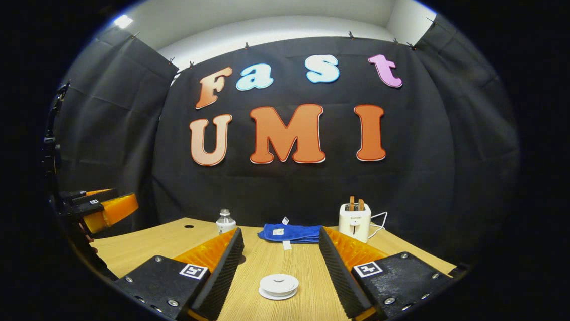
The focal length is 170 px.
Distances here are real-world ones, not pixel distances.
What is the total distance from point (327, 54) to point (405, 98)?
0.564 meters

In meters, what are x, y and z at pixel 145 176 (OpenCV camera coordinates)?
(-0.856, 0.113, 0.702)

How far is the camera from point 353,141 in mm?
692

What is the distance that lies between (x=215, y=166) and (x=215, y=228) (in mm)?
377

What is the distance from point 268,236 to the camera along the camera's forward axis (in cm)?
62.3

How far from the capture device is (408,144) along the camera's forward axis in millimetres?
625

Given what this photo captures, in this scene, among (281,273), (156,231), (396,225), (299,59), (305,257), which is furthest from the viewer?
(299,59)

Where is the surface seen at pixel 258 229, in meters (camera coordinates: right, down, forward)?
(-0.133, 0.406, 0.760)

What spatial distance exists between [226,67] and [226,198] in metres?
0.959

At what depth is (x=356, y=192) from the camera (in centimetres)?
69.9

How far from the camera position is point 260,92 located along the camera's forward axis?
2.629 ft

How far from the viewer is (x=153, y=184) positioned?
0.800m

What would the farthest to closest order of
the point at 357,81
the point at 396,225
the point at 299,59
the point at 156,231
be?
the point at 299,59 → the point at 357,81 → the point at 396,225 → the point at 156,231

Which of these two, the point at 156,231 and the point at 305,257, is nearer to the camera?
the point at 305,257

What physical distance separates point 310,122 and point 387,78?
0.592 m

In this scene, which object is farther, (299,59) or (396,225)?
(299,59)

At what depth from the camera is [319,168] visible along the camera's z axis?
0.727 metres

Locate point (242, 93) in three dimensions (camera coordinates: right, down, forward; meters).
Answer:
(-0.237, -0.432, 0.817)

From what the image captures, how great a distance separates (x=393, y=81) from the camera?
0.669 m

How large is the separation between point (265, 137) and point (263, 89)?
12.62 inches

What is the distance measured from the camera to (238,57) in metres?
0.881

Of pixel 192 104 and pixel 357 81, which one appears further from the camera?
pixel 192 104

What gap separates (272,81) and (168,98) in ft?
2.699
